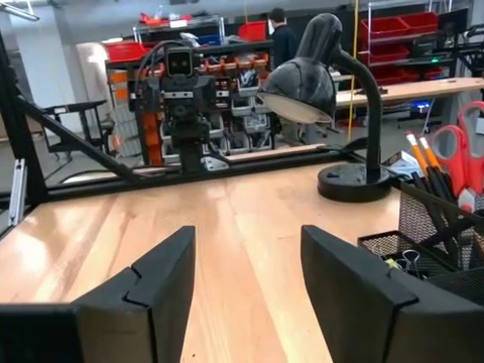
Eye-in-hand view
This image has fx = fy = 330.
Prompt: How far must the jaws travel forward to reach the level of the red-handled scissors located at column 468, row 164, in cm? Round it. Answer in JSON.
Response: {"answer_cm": 22}

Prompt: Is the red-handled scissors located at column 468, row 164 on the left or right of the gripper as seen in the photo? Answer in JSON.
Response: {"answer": "right"}

